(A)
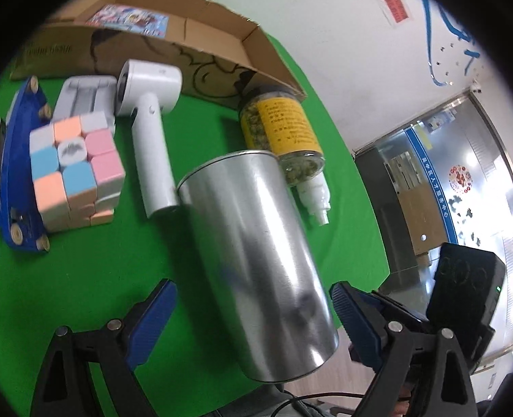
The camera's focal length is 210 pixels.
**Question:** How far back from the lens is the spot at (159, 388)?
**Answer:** 104mm.

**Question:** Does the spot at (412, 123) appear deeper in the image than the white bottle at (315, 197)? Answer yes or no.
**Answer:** Yes.

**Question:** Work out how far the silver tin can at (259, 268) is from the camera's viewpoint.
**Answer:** 124mm.

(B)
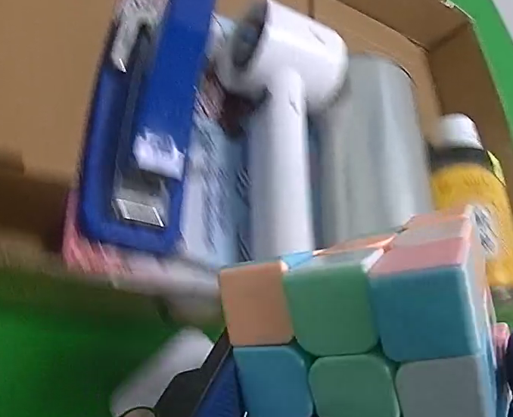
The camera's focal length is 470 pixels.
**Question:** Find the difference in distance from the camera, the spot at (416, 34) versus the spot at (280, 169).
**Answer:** 250mm.

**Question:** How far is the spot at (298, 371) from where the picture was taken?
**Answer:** 103mm.

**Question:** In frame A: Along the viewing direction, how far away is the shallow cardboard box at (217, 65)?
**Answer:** 197mm.

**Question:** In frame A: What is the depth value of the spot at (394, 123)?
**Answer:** 1563mm.

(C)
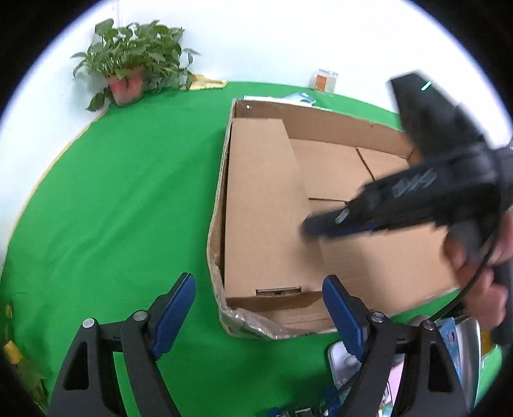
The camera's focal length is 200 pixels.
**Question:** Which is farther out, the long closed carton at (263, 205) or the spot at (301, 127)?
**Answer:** The spot at (301, 127).

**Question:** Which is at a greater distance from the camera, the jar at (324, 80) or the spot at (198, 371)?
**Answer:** The jar at (324, 80).

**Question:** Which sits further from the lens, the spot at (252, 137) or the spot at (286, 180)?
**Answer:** The spot at (252, 137).

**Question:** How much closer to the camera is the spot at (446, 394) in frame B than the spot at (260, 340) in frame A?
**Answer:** 29mm.

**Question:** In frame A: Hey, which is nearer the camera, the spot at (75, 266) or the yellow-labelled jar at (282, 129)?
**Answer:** The spot at (75, 266).

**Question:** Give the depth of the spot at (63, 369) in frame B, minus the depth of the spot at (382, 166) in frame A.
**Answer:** -1664mm.

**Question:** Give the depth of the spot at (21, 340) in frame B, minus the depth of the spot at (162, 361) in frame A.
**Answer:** 60mm.

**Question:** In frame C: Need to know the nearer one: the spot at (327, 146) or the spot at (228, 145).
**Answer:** The spot at (228, 145).

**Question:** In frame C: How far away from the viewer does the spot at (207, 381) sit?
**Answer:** 132mm.

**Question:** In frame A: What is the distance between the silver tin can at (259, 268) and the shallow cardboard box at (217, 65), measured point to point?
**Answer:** 221mm.

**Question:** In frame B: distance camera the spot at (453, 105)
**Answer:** 434mm.

